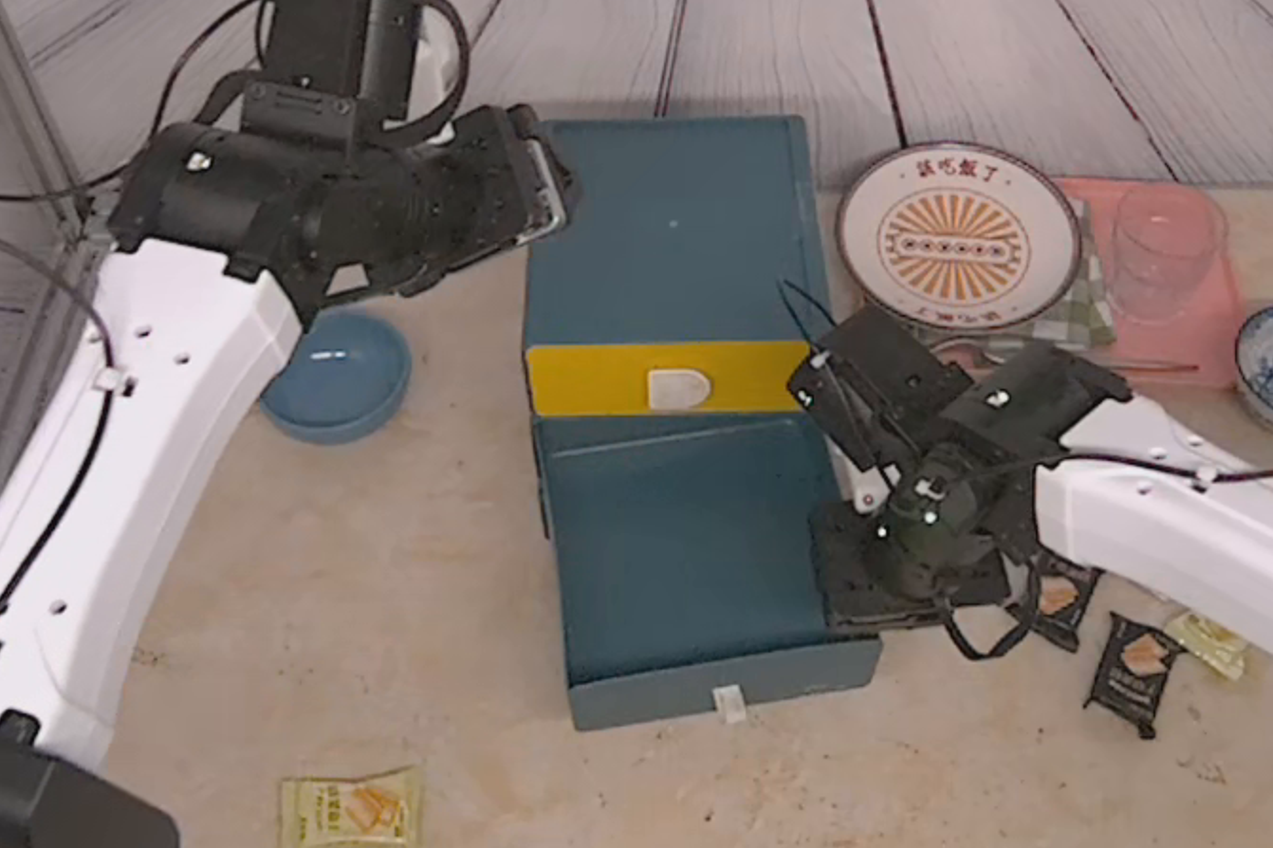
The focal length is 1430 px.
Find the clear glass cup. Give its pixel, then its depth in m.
(1165, 239), 1.145 m
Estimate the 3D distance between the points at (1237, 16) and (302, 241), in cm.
87.2
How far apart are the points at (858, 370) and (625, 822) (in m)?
0.376
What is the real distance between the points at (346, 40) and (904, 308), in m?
0.644
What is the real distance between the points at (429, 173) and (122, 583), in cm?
25.1
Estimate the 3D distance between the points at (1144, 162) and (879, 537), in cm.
64.6
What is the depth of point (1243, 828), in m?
0.900
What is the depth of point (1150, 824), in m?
0.881
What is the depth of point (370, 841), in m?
0.873
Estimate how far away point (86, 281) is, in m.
1.213
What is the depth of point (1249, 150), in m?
1.246
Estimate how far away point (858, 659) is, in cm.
95.9
